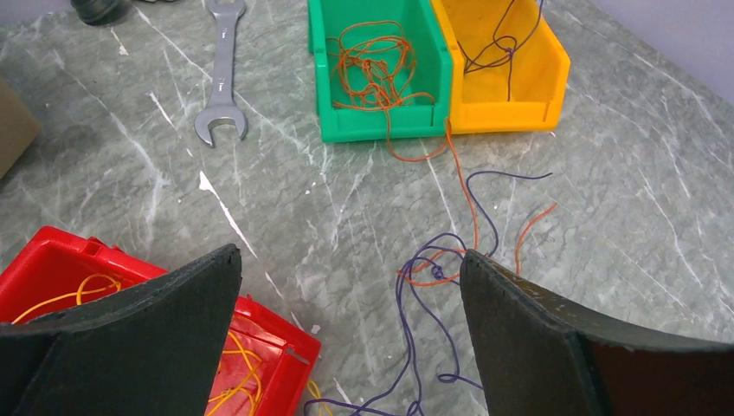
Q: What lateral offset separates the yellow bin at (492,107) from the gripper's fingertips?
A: Roughly 5.0 in right.
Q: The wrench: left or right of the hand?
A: The answer is left.
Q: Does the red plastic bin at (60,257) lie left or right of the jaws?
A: Going by the photo, left.
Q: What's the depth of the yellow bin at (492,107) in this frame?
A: 14.2 in or so.
